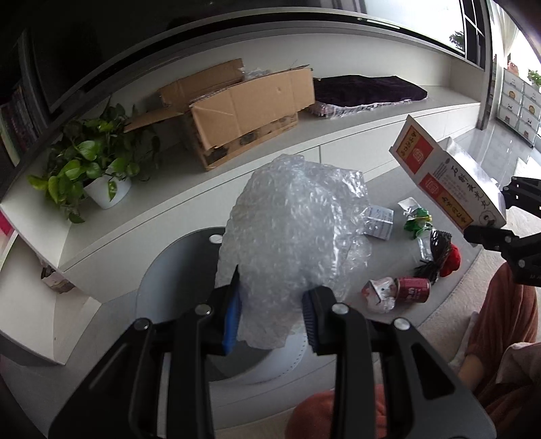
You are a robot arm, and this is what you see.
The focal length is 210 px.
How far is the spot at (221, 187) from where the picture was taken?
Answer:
18.7in.
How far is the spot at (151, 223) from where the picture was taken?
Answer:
17.6in.
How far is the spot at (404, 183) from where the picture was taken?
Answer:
26.2in.
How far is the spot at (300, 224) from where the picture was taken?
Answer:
3.9in.
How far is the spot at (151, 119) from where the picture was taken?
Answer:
14.1in.
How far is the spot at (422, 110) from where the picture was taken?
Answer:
23.3in.
